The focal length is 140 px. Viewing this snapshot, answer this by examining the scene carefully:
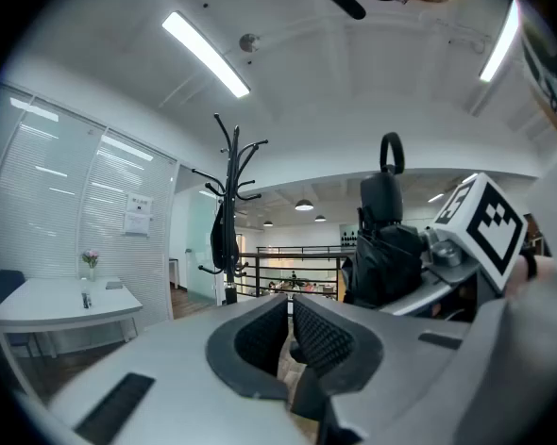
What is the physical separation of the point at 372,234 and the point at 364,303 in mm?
70

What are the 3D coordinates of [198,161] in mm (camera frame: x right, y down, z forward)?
(-1407, -1064, 2209)

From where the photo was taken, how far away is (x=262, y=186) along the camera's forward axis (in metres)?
2.42

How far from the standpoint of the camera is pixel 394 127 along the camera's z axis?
59.34 inches

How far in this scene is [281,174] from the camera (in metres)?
2.28

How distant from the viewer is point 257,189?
8.144 feet

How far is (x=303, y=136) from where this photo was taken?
215.9 centimetres

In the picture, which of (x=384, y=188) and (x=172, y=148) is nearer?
(x=384, y=188)

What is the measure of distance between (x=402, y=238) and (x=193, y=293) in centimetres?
356.3

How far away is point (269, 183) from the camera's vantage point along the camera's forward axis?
2.36 meters

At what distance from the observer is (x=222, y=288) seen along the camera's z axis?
2482 millimetres

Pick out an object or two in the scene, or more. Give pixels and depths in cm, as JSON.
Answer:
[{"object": "umbrella", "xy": [386, 249], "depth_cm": 10.5}]

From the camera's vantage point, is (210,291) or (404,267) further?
(210,291)

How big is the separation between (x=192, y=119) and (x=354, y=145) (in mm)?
2773

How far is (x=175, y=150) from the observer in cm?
177.8

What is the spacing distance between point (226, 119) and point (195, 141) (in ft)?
2.21

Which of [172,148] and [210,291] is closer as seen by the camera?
[172,148]

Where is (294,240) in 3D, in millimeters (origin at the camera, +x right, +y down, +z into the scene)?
(548, 654, 4946)
